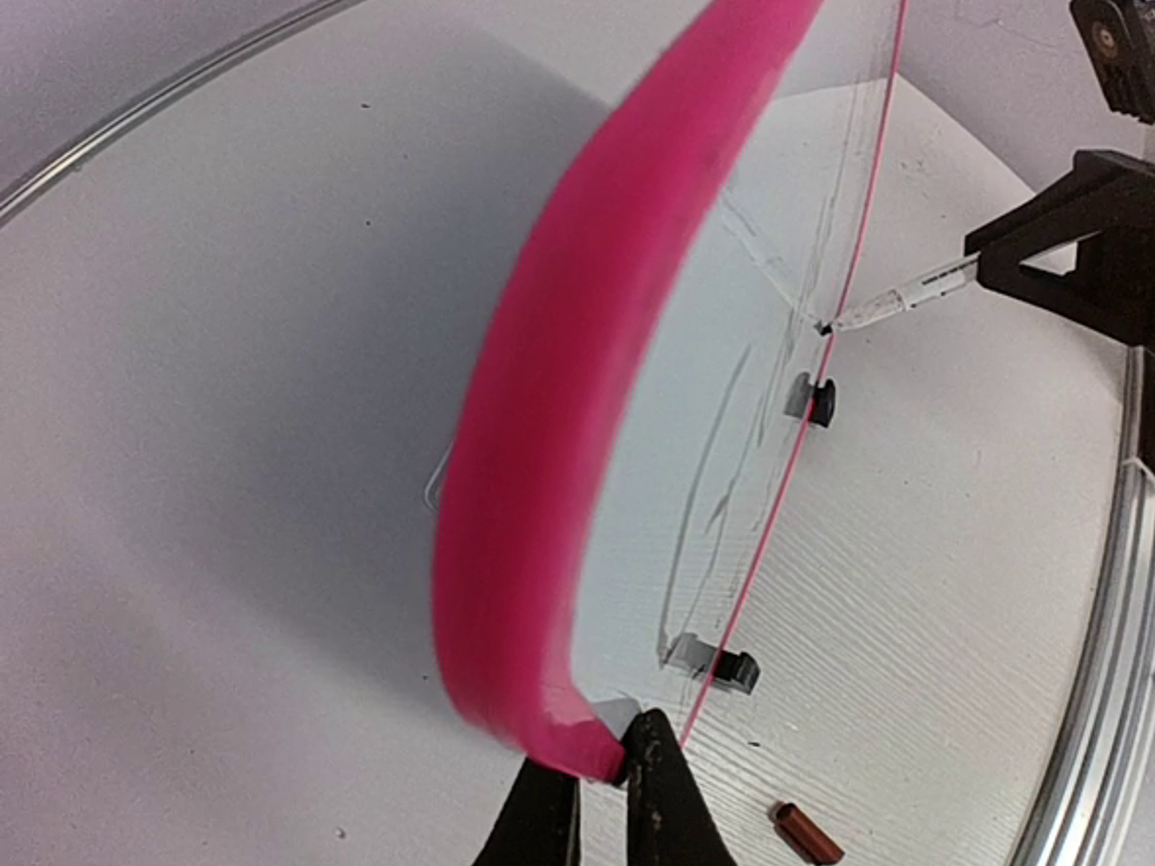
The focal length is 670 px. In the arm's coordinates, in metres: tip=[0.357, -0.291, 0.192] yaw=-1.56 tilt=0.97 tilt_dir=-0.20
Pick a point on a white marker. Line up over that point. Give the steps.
White marker: pixel (938, 283)
Spot straight below the gripper: (612, 731)
Error right in the image ≈ 0.139 m
Error up in the image ≈ 0.146 m
Image right, in the arm's axes = (cos(yaw), sin(yaw)) = (cos(-1.56), sin(-1.56)) = (0.011, -1.000)
Image up, in the arm's axes = (-sin(yaw), cos(yaw)) = (1.000, 0.011)
Move = error right × image right + error up × image up = 0.139 × (0.011, -1.000) + 0.146 × (1.000, 0.011) = (0.148, -0.137) m
Target = tip + move = (0.357, -0.291) + (0.148, -0.137) = (0.505, -0.428) m
Length of the move = √(0.148² + (-0.137)²) = 0.202 m
Lined up before the move (within 0.02 m)? 0.202 ≥ 0.02, so no
